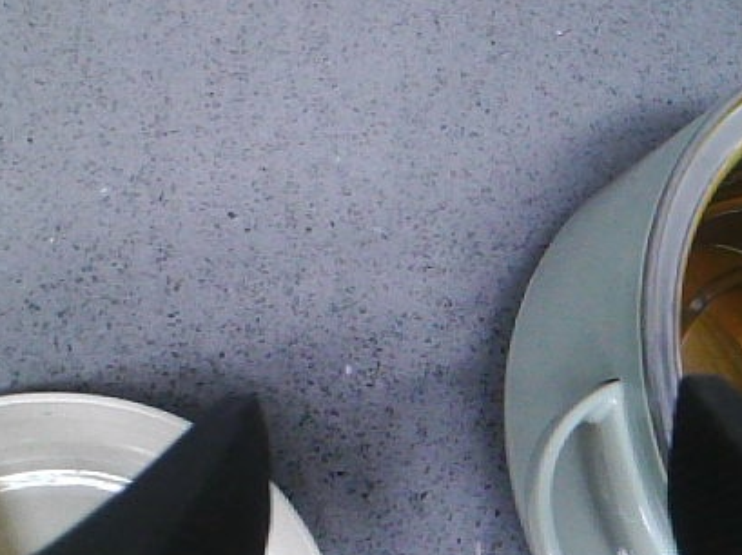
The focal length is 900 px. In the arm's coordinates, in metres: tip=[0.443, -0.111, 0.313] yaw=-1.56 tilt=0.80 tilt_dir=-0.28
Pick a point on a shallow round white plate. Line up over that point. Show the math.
Shallow round white plate: at (33, 461)
Going straight down, the gripper lands at: (266, 532)
Error right in the picture ≈ -0.080 m
Error up in the picture ≈ 0.021 m
Picture right, in the arm's axes = (cos(yaw), sin(yaw)) = (cos(-1.56), sin(-1.56)) = (0.011, -1.000)
Picture up, in the arm's axes = (-sin(yaw), cos(yaw)) = (1.000, 0.011)
Move = error right * picture right + error up * picture up = -0.080 * (0.011, -1.000) + 0.021 * (1.000, 0.011) = (0.020, 0.080) m
Goal = tip + move = (0.443, -0.111) + (0.020, 0.080) = (0.463, -0.031) m
Distance to move = sqrt(0.020^2 + 0.080^2) = 0.082 m
Lined up before moving (within 0.02 m)? 0.082 >= 0.02, so no
